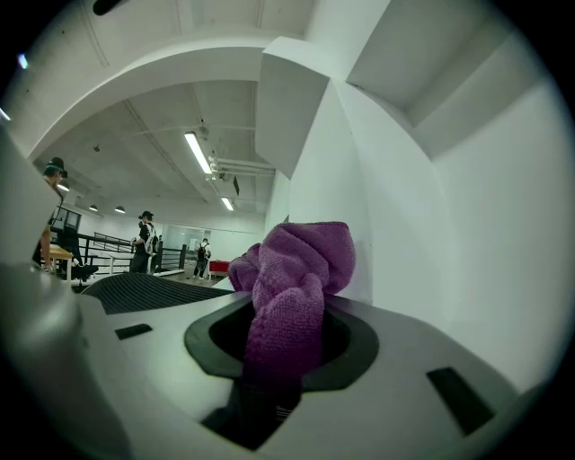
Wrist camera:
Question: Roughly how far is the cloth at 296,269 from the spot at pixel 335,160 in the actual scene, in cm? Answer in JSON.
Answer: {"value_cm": 16.6}

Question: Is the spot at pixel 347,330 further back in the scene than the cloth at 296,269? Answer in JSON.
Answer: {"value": false}

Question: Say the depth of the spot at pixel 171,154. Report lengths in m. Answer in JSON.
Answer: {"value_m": 2.366}

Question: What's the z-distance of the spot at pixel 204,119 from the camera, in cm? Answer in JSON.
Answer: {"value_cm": 169.5}

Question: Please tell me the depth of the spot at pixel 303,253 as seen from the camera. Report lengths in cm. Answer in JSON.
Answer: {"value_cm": 9.9}

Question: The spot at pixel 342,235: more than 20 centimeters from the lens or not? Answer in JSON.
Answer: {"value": false}

